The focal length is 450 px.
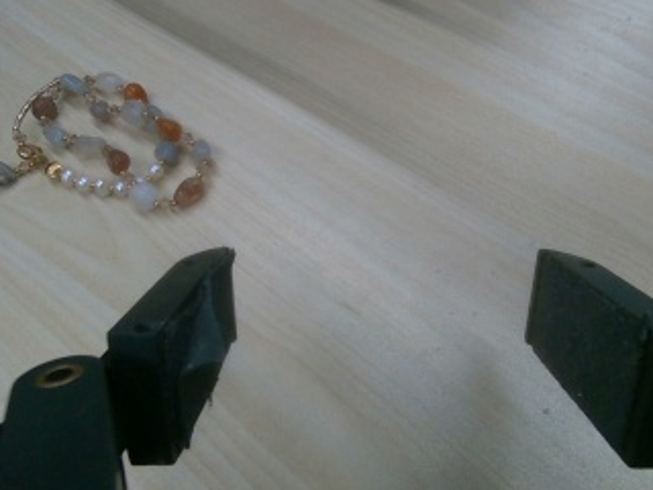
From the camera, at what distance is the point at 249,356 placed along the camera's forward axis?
0.125 m

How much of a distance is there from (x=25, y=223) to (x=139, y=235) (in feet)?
0.138

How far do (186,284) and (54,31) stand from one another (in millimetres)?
188

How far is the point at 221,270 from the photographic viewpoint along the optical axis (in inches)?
3.50

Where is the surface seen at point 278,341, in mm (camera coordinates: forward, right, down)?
(126, -13, 27)

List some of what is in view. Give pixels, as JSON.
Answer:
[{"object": "bracelet", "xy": [101, 141]}]

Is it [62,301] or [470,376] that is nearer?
[470,376]

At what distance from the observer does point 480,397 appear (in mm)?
114

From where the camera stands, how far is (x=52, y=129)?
17.0 cm

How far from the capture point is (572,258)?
0.087 m

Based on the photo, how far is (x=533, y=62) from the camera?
0.167 metres

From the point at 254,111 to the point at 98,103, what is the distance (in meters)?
0.060

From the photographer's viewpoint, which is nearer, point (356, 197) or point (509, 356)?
point (509, 356)

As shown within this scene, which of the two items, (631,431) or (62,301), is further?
(62,301)

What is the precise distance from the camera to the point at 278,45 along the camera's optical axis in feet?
0.602

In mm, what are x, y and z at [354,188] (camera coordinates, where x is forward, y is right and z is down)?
(147, 9, -19)

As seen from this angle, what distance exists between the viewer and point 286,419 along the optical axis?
0.381 feet
